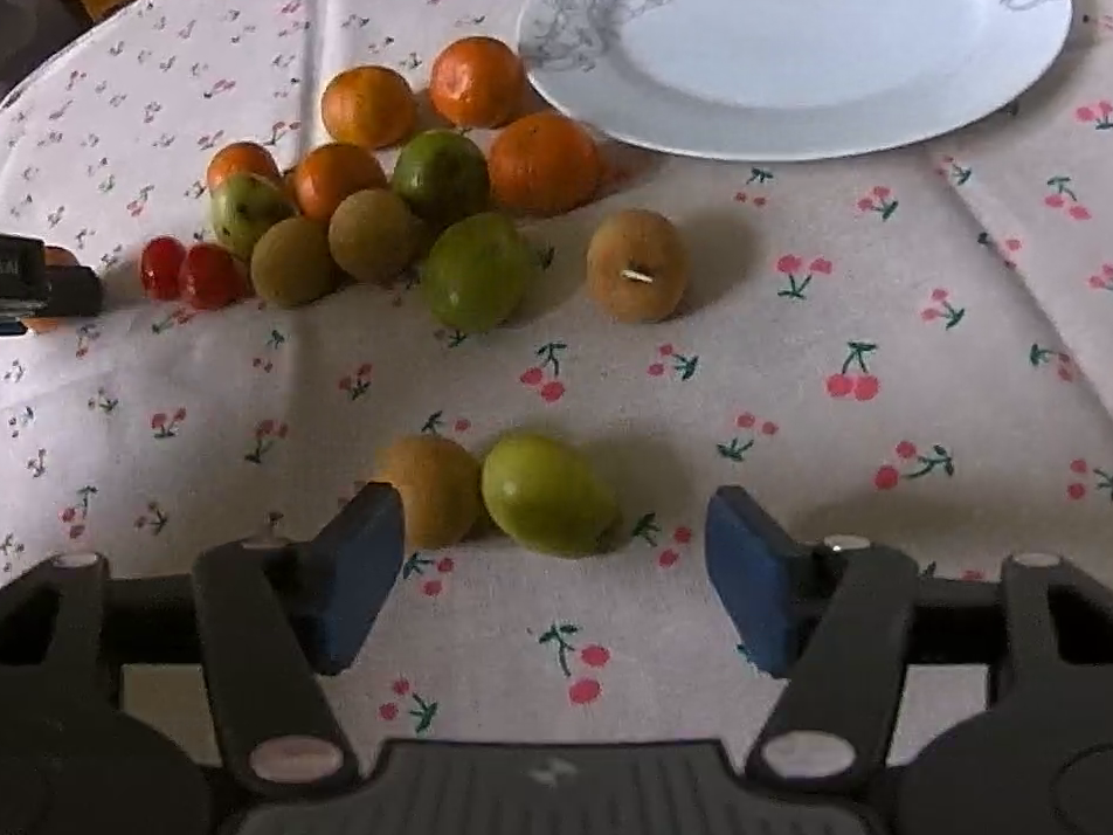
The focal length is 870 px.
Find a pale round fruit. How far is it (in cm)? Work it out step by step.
Location: (435, 475)
Edge pixels: (408, 436), (461, 539)
Size in the image = √((461 - 408)² + (539 - 436)²) = 116 px
Actual size ≈ 2.6 cm
Depth = focal length × actual size / size in the image = 870 × 2.6 / 116 = 19.5 cm
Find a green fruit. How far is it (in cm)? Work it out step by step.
Location: (546, 496)
Edge pixels: (489, 453), (601, 537)
Size in the image = √((601 - 489)² + (537 - 453)²) = 140 px
Actual size ≈ 3.0 cm
Depth = focal length × actual size / size in the image = 870 × 3.0 / 140 = 18.6 cm
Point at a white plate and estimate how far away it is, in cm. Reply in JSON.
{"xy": [806, 16], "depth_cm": 30.0}
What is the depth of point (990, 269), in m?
0.206
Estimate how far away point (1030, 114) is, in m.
0.239
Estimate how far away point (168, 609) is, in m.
0.082
